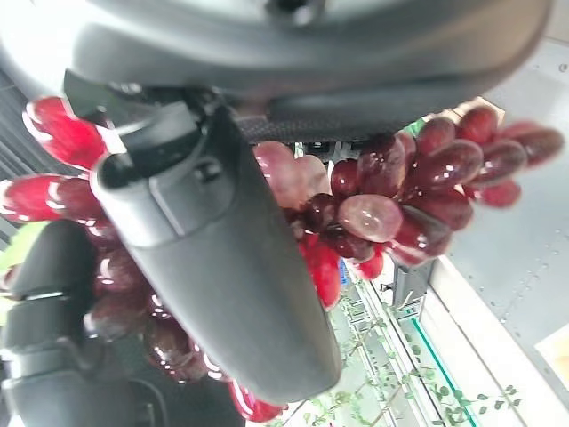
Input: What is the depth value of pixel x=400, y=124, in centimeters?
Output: 8.1 centimeters
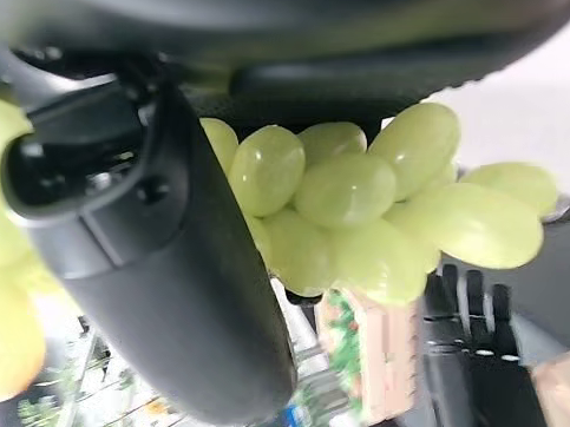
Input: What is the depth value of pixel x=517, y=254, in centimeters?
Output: 9.3 centimeters
